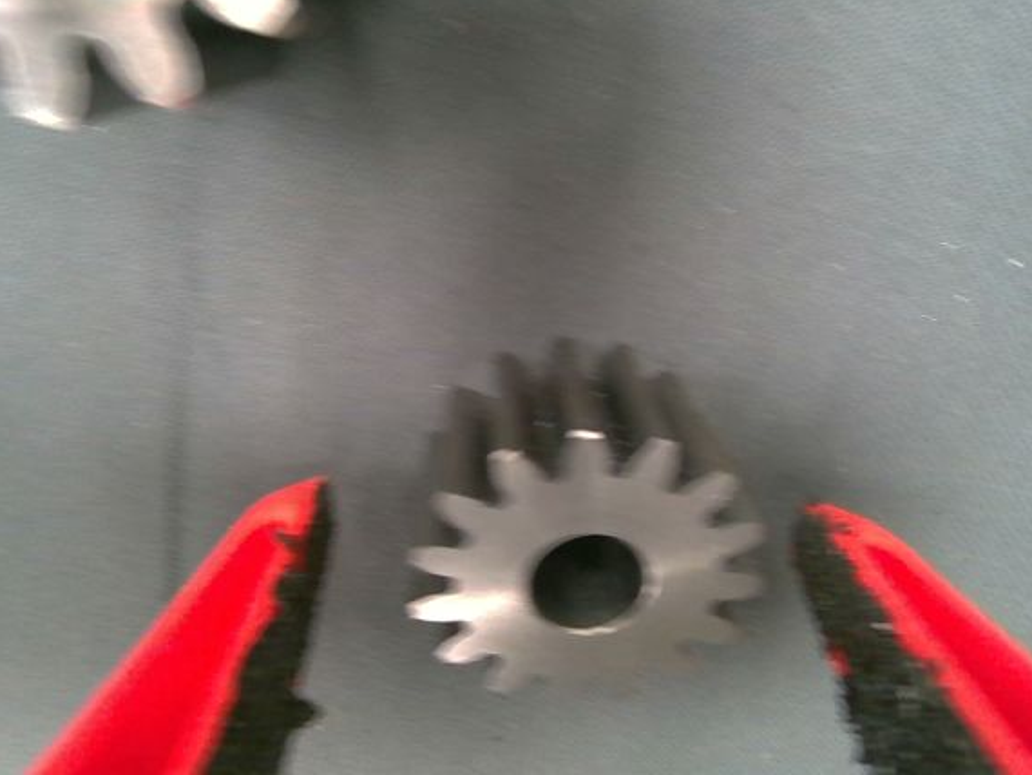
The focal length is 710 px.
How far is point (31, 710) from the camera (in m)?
0.130
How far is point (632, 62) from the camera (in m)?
0.084
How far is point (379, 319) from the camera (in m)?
0.098
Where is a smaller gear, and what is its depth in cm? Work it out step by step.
Pixel: (589, 567)
Opposite edges: (558, 345), (598, 677)
Size in the image = sqrt((598 - 558)**2 + (677 - 345)**2) = 334 px
Actual size ~ 4.5 cm
Distance from the camera = focal length * actual size / size in the image = 710 * 4.5 / 334 = 9.6 cm
